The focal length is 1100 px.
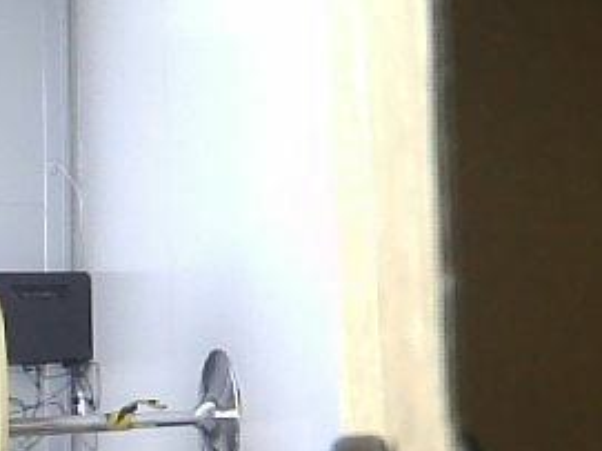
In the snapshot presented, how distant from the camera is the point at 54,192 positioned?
6.07 m

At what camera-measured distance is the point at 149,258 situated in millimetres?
5056

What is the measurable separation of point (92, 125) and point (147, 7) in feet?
3.20

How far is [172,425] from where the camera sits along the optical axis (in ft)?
15.41

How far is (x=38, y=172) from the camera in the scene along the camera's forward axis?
6.07m

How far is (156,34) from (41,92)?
136.8 centimetres

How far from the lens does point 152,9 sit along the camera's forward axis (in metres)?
5.06

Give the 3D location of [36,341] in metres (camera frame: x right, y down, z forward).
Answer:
(-1.338, 0.591, 5.767)

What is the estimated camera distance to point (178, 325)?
469.5cm

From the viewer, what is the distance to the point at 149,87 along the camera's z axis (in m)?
5.10

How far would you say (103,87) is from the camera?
574.0 centimetres

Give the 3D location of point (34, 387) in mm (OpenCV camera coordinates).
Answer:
(-1352, 831, 5786)

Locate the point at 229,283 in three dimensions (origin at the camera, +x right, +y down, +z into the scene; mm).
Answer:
(-264, 217, 4162)

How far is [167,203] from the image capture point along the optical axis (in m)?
4.85
